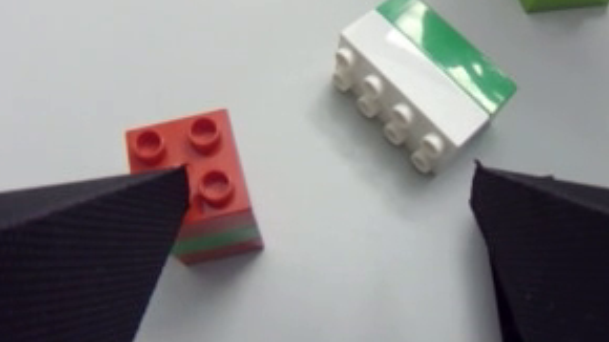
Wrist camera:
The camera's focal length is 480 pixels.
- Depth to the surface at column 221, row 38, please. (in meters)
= 0.211
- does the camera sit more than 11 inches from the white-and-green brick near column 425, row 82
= No
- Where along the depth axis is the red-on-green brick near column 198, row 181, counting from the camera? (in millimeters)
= 125
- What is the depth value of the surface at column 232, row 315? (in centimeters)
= 17.1
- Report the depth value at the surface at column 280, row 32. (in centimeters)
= 21.3
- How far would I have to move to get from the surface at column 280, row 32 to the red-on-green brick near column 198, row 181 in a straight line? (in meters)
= 0.112
